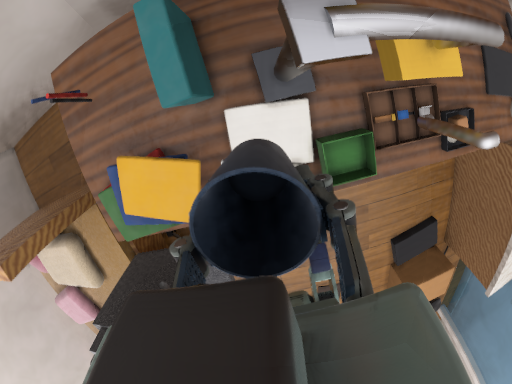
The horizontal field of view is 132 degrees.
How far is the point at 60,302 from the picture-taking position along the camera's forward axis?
4.162 feet

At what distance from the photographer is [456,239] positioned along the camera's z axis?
136.9 centimetres

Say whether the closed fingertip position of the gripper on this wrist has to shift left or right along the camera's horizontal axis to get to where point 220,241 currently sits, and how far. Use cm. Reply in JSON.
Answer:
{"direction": "left", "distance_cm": 2.7}

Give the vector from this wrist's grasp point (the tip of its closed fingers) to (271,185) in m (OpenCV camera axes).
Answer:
(0.009, -0.011, 0.024)

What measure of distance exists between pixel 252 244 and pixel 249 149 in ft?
0.21

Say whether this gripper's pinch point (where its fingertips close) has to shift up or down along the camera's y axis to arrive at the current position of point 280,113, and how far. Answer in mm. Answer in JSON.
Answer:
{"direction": "up", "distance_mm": 188}

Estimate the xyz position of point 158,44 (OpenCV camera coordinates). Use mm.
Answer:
(-161, -243, 287)

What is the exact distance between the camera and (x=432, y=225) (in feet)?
4.61

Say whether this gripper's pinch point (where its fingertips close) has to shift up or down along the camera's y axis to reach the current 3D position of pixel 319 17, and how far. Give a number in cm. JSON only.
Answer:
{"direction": "up", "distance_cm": 13.4}

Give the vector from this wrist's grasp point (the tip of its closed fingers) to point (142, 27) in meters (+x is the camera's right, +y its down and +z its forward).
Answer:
(-0.198, -0.286, 0.099)

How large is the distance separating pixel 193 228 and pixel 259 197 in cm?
9.8

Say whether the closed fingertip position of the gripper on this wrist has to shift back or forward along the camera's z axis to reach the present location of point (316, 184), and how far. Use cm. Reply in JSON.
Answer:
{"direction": "back", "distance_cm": 3.1}

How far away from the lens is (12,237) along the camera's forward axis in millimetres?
726

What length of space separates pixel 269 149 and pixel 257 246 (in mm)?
65

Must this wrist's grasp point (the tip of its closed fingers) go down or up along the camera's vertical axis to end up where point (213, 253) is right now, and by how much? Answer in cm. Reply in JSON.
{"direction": "down", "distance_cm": 3.0}

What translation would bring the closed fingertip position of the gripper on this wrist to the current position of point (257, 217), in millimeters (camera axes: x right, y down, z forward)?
(-3, 15, 7)

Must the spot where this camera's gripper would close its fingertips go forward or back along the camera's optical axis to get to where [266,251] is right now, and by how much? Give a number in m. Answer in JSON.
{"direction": "back", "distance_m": 0.030}

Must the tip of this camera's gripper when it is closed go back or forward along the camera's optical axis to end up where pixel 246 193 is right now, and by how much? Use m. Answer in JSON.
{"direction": "forward", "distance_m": 0.027}

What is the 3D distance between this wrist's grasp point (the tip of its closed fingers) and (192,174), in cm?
34.0

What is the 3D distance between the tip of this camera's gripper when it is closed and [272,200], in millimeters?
26
